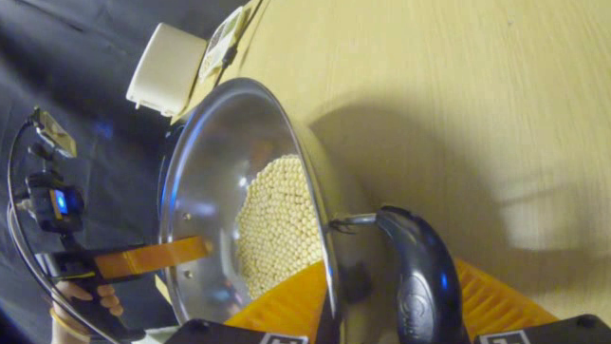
Please determine how far apart the spot at 295,296 and the spot at 159,105 are.
A) 74.3 cm
B) 195.8 cm
C) 45.8 cm
D) 120.6 cm
Answer: A
Please determine how far apart the spot at 258,333 and the spot at 497,221 are.
A) 33.7 cm
B) 9.0 cm
C) 21.7 cm
D) 13.9 cm
Answer: D
Please determine how far apart the spot at 150,190 and the spot at 283,238 are.
A) 51.6 cm
B) 103.6 cm
C) 73.1 cm
D) 36.4 cm
Answer: B
More than 30 cm between the camera and the spot at 497,221?
A) No
B) Yes
Answer: A
